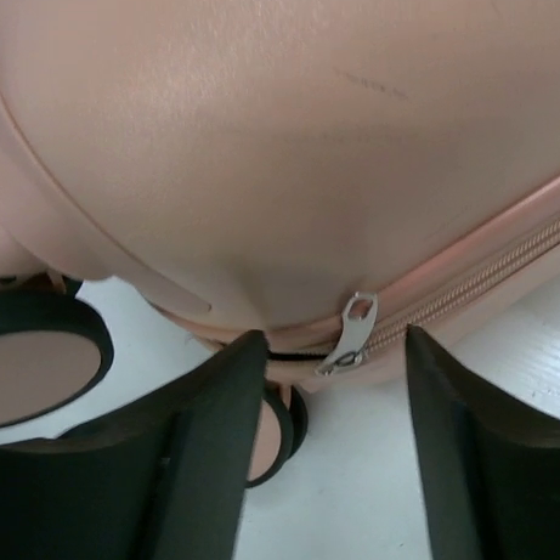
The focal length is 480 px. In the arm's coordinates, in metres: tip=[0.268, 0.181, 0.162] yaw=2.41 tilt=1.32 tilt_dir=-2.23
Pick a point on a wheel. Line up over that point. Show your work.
Wheel: pixel (35, 346)
Where the gripper would land: (349, 345)
Offset right in the picture ≈ -0.073 m
Offset up in the picture ≈ -0.010 m
Picture right, in the arm's axes = (cos(yaw), sin(yaw)) = (cos(2.41), sin(2.41)) = (-0.744, 0.668)
Picture up, in the arm's axes = (-sin(yaw), cos(yaw)) = (-0.668, -0.744)
Move = offset right · picture right + offset up · picture up = -0.073 · (-0.744, 0.668) + (-0.010) · (-0.668, -0.744) = (0.061, -0.041) m
New position = tip + move = (0.268, 0.181) + (0.061, -0.041) = (0.329, 0.140) m
Length of the move = √(0.061² + (-0.041)²) = 0.073 m
Already lined up (within 0.02 m)? 0.073 ≥ 0.02, so no
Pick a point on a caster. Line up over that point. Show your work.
Caster: pixel (283, 424)
Where the gripper would land: (349, 345)
Offset right in the picture ≈ -0.058 m
Offset up in the picture ≈ -0.015 m
Picture right, in the arm's axes = (cos(yaw), sin(yaw)) = (cos(2.41), sin(2.41)) = (-0.744, 0.668)
Picture up, in the arm's axes = (-sin(yaw), cos(yaw)) = (-0.668, -0.744)
Move = offset right · picture right + offset up · picture up = -0.058 · (-0.744, 0.668) + (-0.015) · (-0.668, -0.744) = (0.053, -0.028) m
New position = tip + move = (0.268, 0.181) + (0.053, -0.028) = (0.321, 0.153) m
Length of the move = √(0.053² + (-0.028)²) = 0.060 m
Already lined up (within 0.02 m)? 0.060 ≥ 0.02, so no
